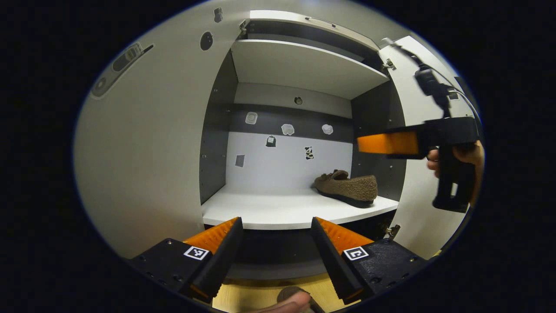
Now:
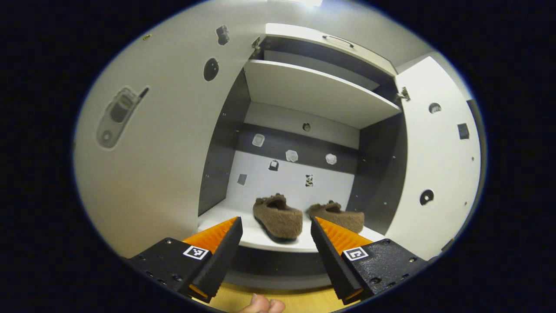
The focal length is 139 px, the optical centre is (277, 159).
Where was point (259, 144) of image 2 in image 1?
[253, 121]
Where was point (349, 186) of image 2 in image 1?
[349, 155]
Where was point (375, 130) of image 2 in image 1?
[367, 99]
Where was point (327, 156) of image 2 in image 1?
[323, 127]
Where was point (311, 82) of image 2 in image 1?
[298, 55]
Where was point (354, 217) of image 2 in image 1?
[367, 180]
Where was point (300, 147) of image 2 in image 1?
[294, 120]
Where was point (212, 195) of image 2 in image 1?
[213, 179]
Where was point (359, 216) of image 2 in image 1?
[371, 179]
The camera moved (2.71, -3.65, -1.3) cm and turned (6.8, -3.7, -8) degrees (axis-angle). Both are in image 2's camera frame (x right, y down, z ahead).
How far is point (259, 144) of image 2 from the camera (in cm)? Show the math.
Same point in image 1: (253, 121)
Lens distortion: too large to triangulate
Depth: about 48.5 cm
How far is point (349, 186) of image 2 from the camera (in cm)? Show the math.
Same point in image 1: (349, 155)
Lens distortion: too large to triangulate
Depth: about 50.3 cm
